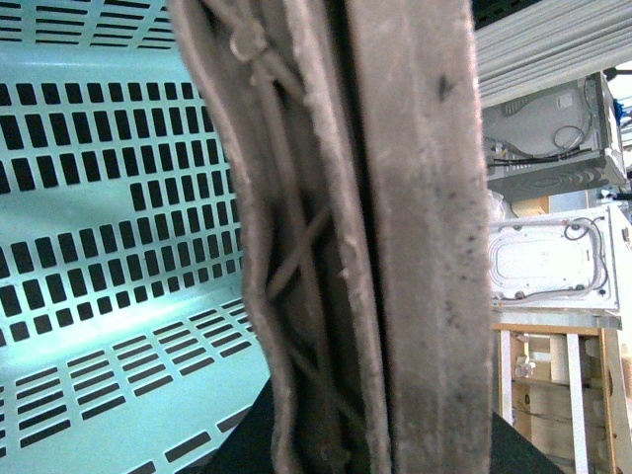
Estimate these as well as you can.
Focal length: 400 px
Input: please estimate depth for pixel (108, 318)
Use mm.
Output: 292 mm
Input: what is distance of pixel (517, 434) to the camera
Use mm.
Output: 61 mm
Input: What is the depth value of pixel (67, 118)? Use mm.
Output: 261 mm
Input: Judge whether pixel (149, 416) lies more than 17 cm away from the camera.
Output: Yes
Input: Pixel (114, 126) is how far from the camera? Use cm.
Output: 28.0 cm
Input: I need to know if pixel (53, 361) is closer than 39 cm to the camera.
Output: Yes
